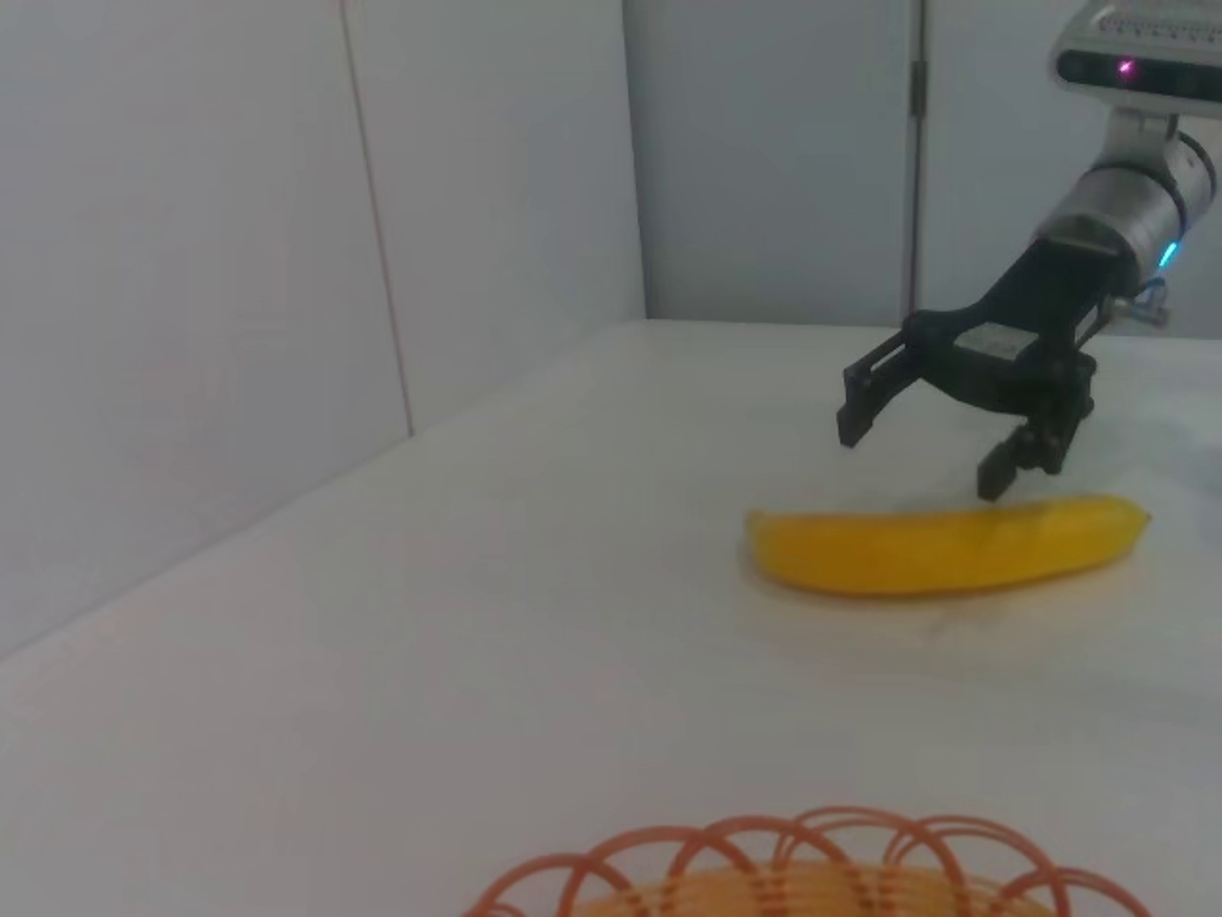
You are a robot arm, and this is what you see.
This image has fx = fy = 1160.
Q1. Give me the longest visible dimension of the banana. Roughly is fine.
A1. roughly 0.18 m

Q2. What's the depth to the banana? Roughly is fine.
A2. roughly 0.53 m

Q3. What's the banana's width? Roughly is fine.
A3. roughly 0.04 m

